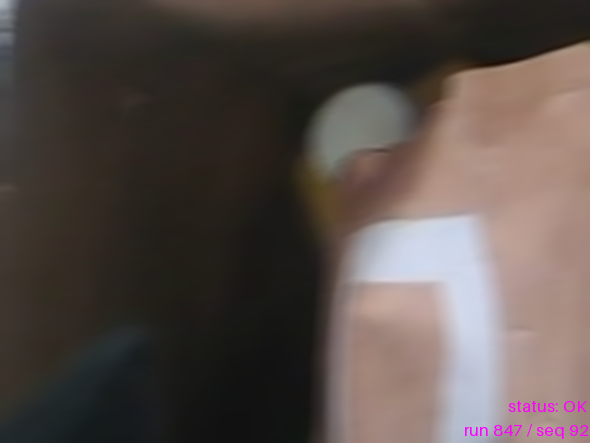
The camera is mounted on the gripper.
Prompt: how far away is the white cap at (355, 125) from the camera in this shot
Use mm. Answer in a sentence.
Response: The camera is 363 millimetres from the white cap at (355, 125).

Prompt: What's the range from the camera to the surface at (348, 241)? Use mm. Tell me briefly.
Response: Somewhere near 264 millimetres.

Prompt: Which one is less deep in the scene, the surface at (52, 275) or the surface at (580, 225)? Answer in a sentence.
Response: That's the surface at (580, 225).

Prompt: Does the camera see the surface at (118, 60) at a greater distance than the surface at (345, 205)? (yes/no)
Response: yes

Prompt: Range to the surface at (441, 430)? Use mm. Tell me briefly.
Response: 229 millimetres or so.

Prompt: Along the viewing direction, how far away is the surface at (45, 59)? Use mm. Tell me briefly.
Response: 314 millimetres from the camera.

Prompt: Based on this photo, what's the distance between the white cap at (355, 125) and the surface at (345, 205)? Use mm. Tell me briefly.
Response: Around 93 millimetres, point to point.

